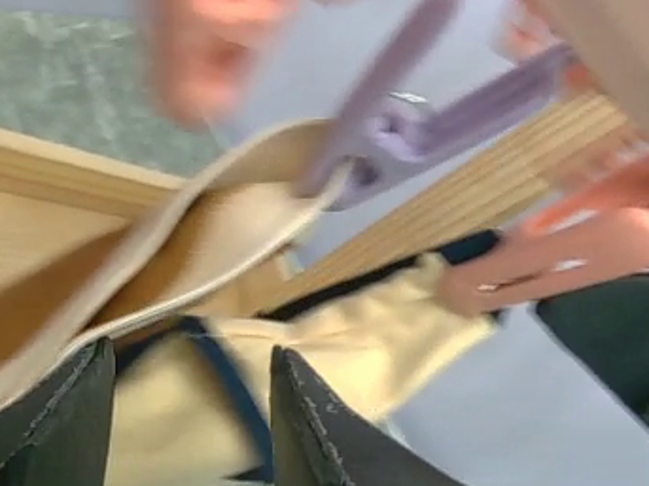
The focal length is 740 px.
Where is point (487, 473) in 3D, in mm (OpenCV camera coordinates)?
(161, 232, 760)

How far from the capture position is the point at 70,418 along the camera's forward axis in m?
0.102

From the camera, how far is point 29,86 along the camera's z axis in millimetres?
584

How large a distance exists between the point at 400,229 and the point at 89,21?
14.80 inches

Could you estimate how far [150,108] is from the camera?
0.698m

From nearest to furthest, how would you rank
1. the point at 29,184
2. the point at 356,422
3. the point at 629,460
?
the point at 356,422
the point at 29,184
the point at 629,460

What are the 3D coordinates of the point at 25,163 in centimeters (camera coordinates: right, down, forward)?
(-20.5, -5.5, 48.9)

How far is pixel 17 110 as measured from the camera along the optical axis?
0.560 metres

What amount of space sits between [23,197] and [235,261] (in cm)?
39.4

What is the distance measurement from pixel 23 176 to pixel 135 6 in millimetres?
311

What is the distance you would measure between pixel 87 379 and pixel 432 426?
2.287ft

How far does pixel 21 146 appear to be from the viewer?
1.566 feet

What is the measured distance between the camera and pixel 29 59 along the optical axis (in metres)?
0.600

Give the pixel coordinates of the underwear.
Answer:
(167, 430)

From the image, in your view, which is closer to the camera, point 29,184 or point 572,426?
point 29,184

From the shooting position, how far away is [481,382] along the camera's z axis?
2.452 ft

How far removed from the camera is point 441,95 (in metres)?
0.721

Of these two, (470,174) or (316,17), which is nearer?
(470,174)
